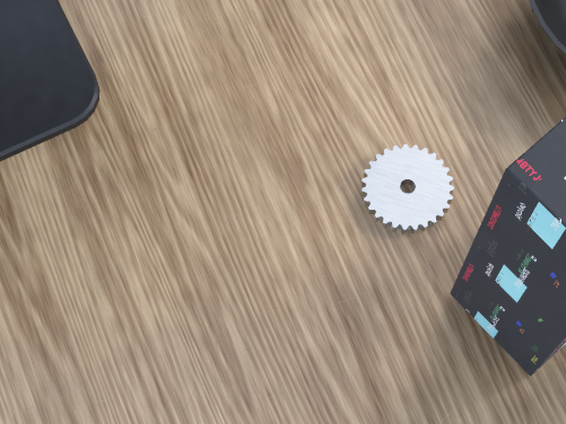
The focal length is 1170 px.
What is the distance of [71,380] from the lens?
27.04 inches

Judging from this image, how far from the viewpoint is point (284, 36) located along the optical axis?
2.505 ft

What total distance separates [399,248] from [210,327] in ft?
0.407

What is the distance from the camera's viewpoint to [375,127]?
2.429 ft

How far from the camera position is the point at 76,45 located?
0.751 meters

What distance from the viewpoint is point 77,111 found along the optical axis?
0.736m

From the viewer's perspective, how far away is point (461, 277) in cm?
66.5

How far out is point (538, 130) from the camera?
73.9 centimetres

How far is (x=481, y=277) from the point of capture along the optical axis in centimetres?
63.7

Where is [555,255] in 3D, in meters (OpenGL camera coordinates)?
(0.124, -0.020, -0.536)

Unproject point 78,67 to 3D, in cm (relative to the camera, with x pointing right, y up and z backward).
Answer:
(-13.0, 9.2, -74.6)
